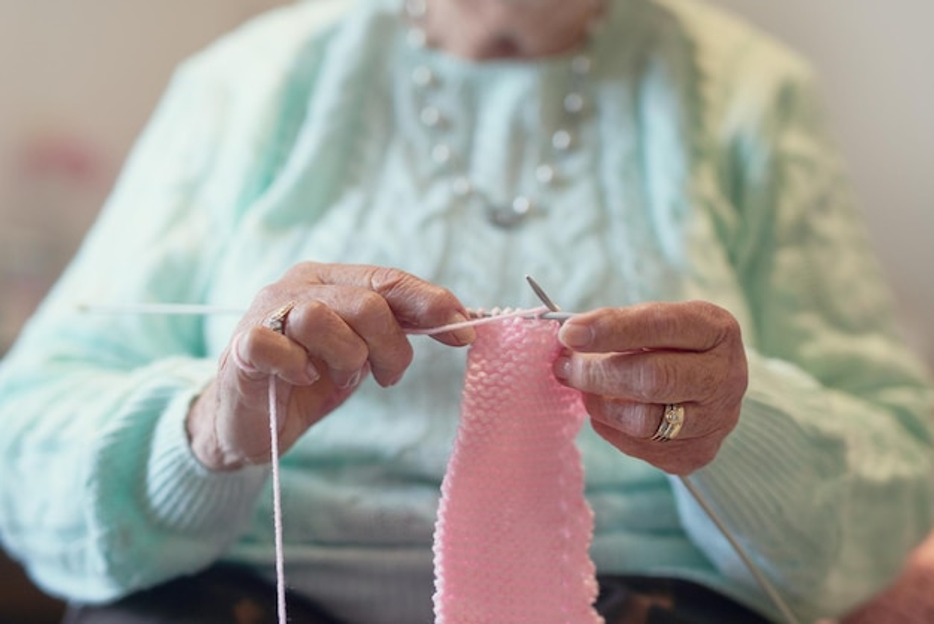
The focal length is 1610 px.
How far away from the viewer does the ribbed knit cuff located at (194,481) sit, in mm?
787 millimetres

Does the gap between the lens and the surface at (660,169) exceed 700 millimetres? Reply YES or NO.
YES

Depth estimate for the surface at (493,487), please. Use mm.
701 millimetres

